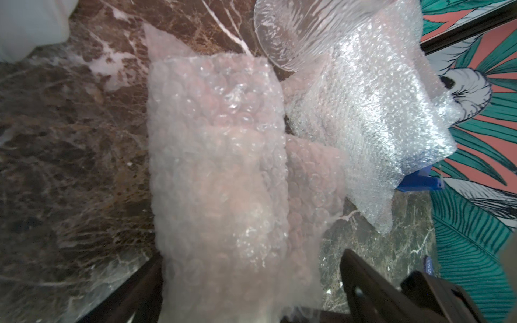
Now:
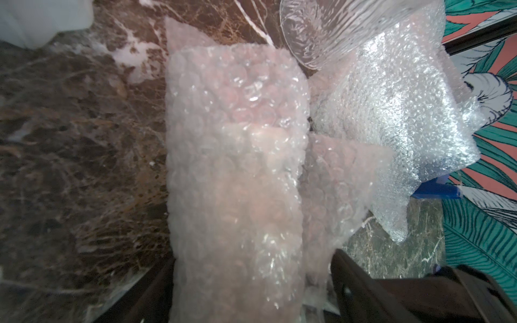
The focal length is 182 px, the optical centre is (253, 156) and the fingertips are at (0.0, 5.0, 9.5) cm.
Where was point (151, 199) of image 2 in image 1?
[129, 197]
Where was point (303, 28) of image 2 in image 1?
[275, 33]
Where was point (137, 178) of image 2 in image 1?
[115, 178]
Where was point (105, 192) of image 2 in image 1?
[84, 191]
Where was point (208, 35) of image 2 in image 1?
[185, 43]
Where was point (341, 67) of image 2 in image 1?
[316, 68]
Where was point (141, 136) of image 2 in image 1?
[119, 139]
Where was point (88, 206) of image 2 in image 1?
[68, 205]
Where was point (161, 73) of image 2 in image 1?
[137, 80]
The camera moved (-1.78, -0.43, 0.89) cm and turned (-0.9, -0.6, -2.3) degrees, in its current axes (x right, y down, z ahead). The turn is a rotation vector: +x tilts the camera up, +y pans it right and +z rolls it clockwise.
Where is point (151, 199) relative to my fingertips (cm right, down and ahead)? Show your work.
Match in image 1: (129, 197)
Lens distortion: small
Without the rotation = (129, 197) rotated by (0.9, 0.6, 2.3) degrees = (131, 189)
Shift in x = 131 - 151 = -20 px
Pixels from centre = 131 - 253 = -122 px
Depth = (focal length * move right - pixels from centre * move ahead) / shift = (182 * (-1.78) - (-122) * 0.89) / (-20) = (-323.96 - (-108.58)) / (-20) = -215.38 / (-20) = 10.8 cm
Right of the camera ≈ -6.1 cm
Down from the camera ≈ 2.4 cm
From the fingertips = (right, down, depth) - fingertips = (-6.1, 2.4, 10.8) - (0.0, 5.0, 9.5) = (-6.1, -2.6, 1.3) cm
Is that point where the fingertips would close? no
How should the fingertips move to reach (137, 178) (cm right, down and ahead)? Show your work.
Match in image 1: (115, 178)
Lens distortion: small
Without the rotation = (115, 178) rotated by (0.9, 0.6, 2.3) degrees = (117, 169)
Shift in x = 117 - 137 = -20 px
Pixels from centre = 117 - 253 = -136 px
Depth = (focal length * move right - pixels from centre * move ahead) / shift = (182 * (-1.78) - (-136) * 0.89) / (-20) = (-323.96 - (-121.04)) / (-20) = -202.92 / (-20) = 10.1 cm
Right of the camera = (x - centre x) * depth / focal length = (137 - 253) * 10.1 / 182 = -6.4 cm
Down from the camera = (y - centre y) * depth / focal length = (178 - 156) * 10.1 / 182 = 1.2 cm
From the fingertips = (right, down, depth) - fingertips = (-6.4, 1.2, 10.1) - (0.0, 5.0, 9.5) = (-6.4, -3.8, 0.6) cm
Is that point where the fingertips would close? no
